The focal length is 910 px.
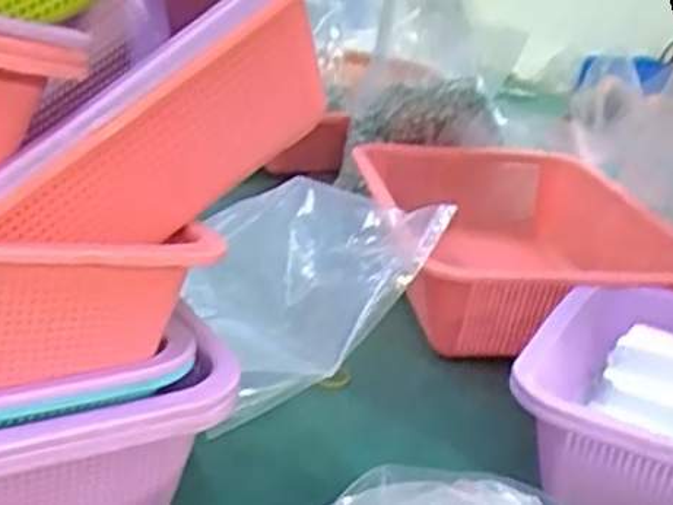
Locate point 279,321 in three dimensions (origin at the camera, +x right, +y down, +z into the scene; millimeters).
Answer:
(-39, 47, 621)

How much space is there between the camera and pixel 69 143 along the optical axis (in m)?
0.342

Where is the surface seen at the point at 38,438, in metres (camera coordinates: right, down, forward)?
(-0.116, 0.072, 0.352)

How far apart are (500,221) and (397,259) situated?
0.366 m

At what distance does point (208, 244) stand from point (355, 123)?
59.2cm

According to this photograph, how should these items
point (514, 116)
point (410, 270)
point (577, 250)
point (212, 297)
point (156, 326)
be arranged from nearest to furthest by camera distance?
1. point (156, 326)
2. point (410, 270)
3. point (212, 297)
4. point (577, 250)
5. point (514, 116)

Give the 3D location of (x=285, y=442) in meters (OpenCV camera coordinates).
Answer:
(-0.030, 0.112, 0.538)

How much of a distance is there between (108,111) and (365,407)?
30.7 cm

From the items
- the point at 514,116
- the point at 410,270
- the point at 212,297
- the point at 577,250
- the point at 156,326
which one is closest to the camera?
the point at 156,326

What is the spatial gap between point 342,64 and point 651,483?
0.701m

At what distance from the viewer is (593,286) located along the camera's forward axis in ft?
1.946

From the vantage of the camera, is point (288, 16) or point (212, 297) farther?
point (212, 297)

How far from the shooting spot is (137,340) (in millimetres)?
389

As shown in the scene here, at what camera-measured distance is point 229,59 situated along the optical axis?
0.378 metres

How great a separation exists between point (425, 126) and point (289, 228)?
25.7 centimetres

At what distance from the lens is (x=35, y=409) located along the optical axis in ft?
1.175

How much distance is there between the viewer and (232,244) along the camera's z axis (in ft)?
2.357

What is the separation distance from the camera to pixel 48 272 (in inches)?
13.22

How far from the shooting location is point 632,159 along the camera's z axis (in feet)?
2.622

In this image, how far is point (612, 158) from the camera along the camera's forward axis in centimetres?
84.3

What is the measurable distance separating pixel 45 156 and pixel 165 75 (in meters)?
0.056

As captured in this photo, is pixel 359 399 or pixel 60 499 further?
pixel 359 399

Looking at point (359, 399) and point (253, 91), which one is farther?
point (359, 399)
